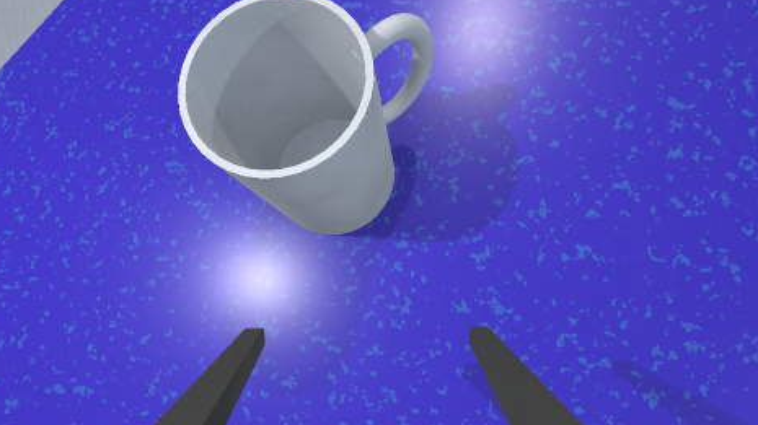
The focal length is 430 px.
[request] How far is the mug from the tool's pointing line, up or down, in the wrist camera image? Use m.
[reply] Up: 0.083 metres.
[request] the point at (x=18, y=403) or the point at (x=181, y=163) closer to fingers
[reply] The point at (x=181, y=163).
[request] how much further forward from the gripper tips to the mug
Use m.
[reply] About 0.132 metres.
